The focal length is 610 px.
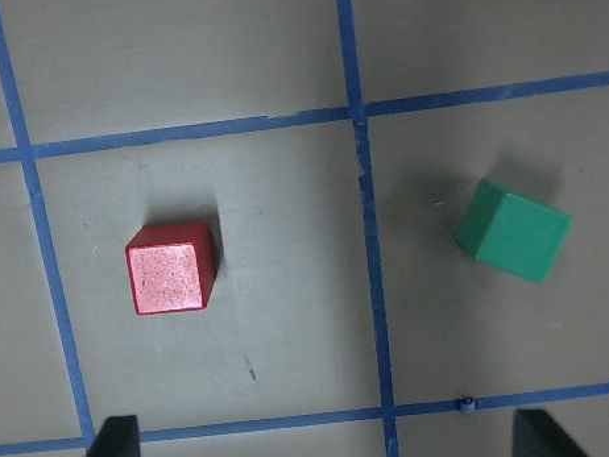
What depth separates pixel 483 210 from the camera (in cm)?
42.0

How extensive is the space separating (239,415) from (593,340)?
0.280 m

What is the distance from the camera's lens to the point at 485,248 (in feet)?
1.330

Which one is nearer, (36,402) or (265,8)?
(265,8)

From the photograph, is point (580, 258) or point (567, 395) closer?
point (580, 258)

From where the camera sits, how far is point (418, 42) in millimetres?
417

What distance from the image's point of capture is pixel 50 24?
0.404 m

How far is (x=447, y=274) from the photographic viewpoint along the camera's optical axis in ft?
1.520

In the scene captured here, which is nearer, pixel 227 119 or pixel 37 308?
pixel 227 119

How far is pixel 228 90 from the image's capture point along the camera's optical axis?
421mm

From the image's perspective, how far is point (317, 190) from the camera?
1.452 ft

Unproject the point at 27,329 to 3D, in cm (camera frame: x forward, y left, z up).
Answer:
(46.4, 21.4, -7.8)

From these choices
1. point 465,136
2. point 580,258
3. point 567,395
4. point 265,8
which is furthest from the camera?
point 567,395

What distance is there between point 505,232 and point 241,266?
0.612 feet

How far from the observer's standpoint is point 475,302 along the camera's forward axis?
47.0 centimetres

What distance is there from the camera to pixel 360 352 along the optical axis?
478 millimetres

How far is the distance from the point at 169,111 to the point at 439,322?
0.836ft

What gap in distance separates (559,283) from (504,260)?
3.41 inches

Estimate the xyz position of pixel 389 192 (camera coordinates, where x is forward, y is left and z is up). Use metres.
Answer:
(0.445, -0.061, 0.026)

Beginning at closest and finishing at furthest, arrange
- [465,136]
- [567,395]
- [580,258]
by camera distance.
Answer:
[465,136] → [580,258] → [567,395]

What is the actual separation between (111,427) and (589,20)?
411 mm

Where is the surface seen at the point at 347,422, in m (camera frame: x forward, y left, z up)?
(0.494, -0.034, -0.154)

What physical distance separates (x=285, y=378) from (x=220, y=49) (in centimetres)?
25.4
